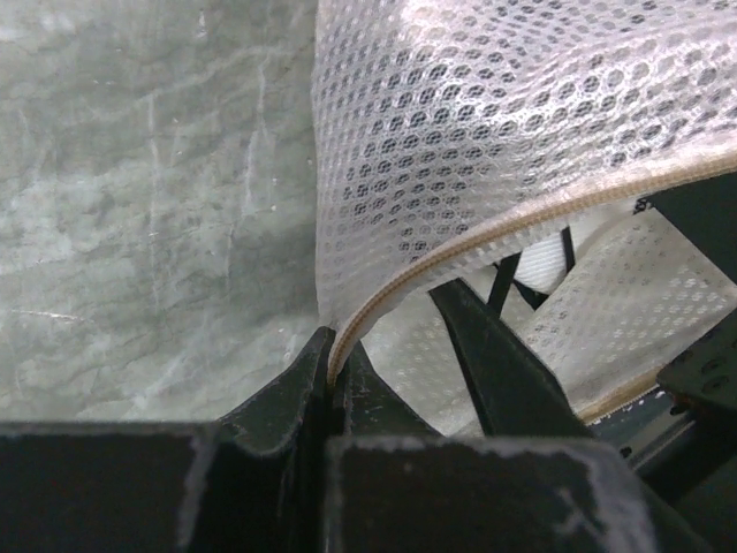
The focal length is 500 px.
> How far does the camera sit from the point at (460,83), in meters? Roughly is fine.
Roughly 0.10m from the viewpoint.
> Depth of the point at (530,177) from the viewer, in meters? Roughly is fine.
0.09m, roughly.
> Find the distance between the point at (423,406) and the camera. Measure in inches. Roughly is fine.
9in.
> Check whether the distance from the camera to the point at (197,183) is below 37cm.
Yes.
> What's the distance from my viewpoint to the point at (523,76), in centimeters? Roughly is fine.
Close to 9cm.
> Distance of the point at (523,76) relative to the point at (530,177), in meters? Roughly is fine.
I'd say 0.02m.
